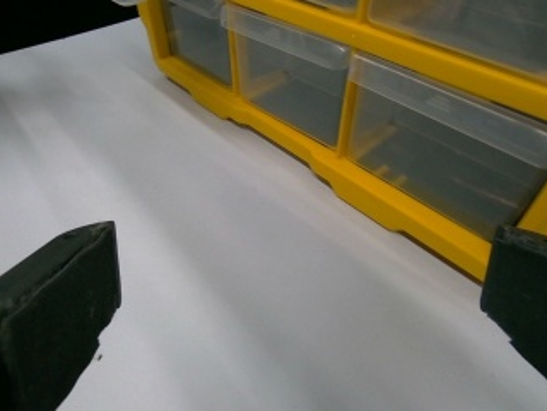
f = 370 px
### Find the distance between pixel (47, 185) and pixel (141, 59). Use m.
0.229 metres

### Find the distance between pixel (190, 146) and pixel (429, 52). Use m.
0.209 metres

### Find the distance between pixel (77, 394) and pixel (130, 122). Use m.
0.249 metres

